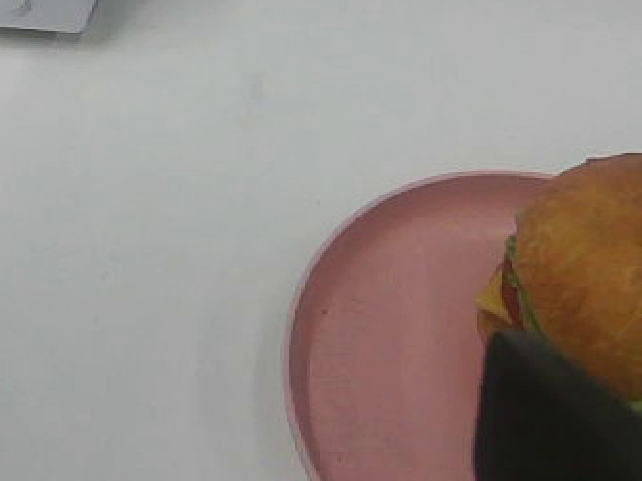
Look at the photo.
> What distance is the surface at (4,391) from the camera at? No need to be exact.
It's roughly 38 cm from the lens.
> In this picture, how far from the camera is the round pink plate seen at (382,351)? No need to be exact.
The depth is 39 cm.
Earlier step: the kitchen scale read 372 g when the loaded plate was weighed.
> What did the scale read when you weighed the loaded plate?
372 g
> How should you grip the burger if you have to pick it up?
Gently, without squashing the bun.
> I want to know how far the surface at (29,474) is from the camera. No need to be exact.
Depth: 36 cm.
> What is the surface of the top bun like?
Golden brown with uneven, mottled shading.
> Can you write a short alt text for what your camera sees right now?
A burger on a round pink plate, set on a white surface, with a dark blurry shape in front.
